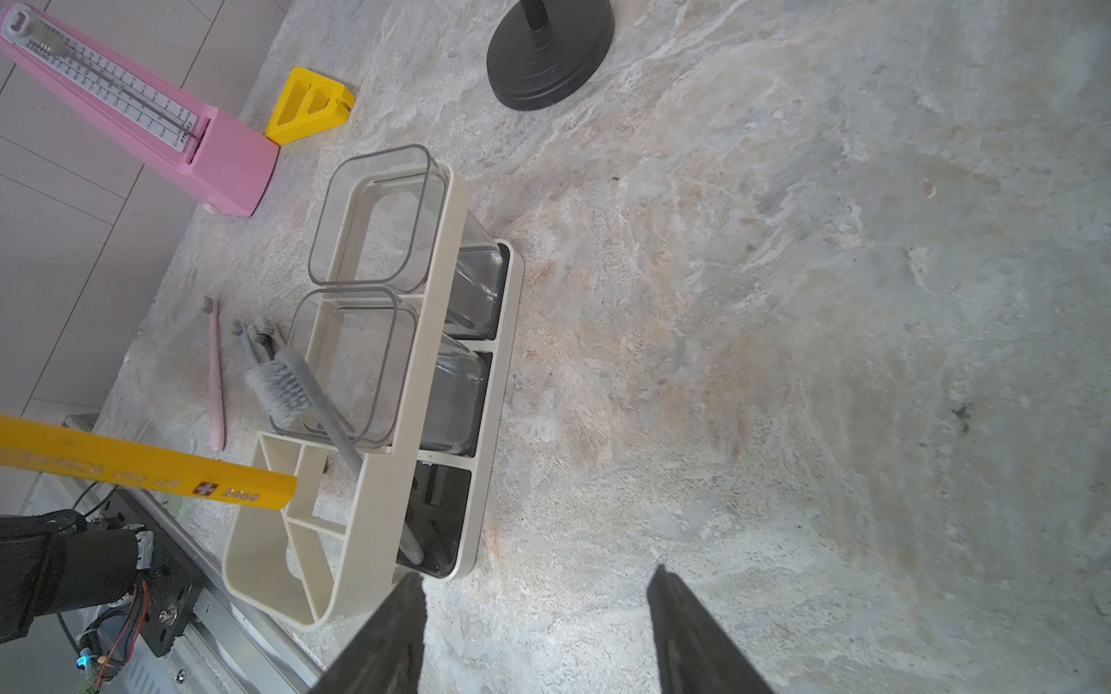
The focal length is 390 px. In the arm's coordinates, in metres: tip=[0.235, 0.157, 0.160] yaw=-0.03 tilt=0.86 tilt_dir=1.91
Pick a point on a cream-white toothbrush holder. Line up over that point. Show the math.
Cream-white toothbrush holder: at (421, 335)
Spot straight below the gripper: (639, 542)
Error right in the picture ~ -0.088 m
Error up in the picture ~ 0.095 m
Picture right, in the arm's axes = (cos(yaw), sin(yaw)) = (cos(-0.03), sin(-0.03)) = (1.000, -0.030)
Picture up, in the arm's axes = (-sin(yaw), cos(yaw)) = (0.030, 1.000)
Move = error right * picture right + error up * picture up = -0.088 * (1.000, -0.030) + 0.095 * (0.030, 1.000) = (-0.085, 0.098) m
Target = tip + move = (0.235, 0.157) + (-0.085, 0.098) = (0.150, 0.255) m
Distance to move = sqrt((-0.085)**2 + 0.098**2) = 0.130 m
Lined up already (within 0.02 m)? 0.130 >= 0.02, so no
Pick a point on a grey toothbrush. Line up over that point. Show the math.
Grey toothbrush: at (313, 396)
Spot straight below the gripper: (639, 542)
Error right in the picture ~ -0.113 m
Error up in the picture ~ 0.060 m
Picture right, in the arm's axes = (cos(yaw), sin(yaw)) = (cos(-0.03), sin(-0.03)) = (1.000, -0.030)
Picture up, in the arm's axes = (-sin(yaw), cos(yaw)) = (0.030, 1.000)
Move = error right * picture right + error up * picture up = -0.113 * (1.000, -0.030) + 0.060 * (0.030, 1.000) = (-0.111, 0.063) m
Target = tip + move = (0.235, 0.157) + (-0.111, 0.063) = (0.124, 0.220) m
Distance to move = sqrt((-0.111)**2 + 0.063**2) = 0.128 m
Lined up already (within 0.02 m)? 0.128 >= 0.02, so no
